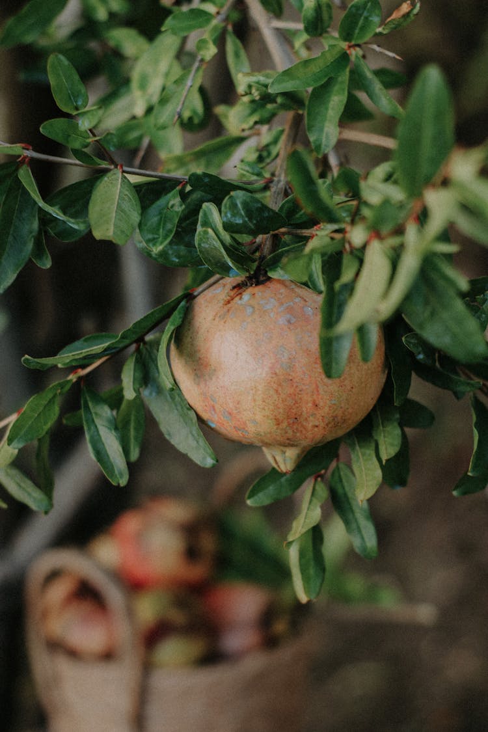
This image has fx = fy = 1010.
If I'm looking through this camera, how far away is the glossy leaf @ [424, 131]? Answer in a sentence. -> The distance between the lens and the glossy leaf @ [424, 131] is 0.331 m.
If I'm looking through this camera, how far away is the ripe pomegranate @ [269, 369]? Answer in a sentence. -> The distance between the lens and the ripe pomegranate @ [269, 369] is 0.409 m.
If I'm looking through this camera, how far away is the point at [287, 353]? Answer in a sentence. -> The distance between the lens and the point at [287, 353] is 0.410 m.
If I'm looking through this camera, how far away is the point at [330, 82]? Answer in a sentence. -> The distance between the lens and the point at [330, 82] is 0.457 m.
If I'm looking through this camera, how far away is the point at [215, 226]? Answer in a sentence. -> The distance between the lens and the point at [215, 226] is 0.421 m.
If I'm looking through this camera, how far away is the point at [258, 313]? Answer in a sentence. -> The distance between the lens and the point at [258, 313] is 0.417 m.
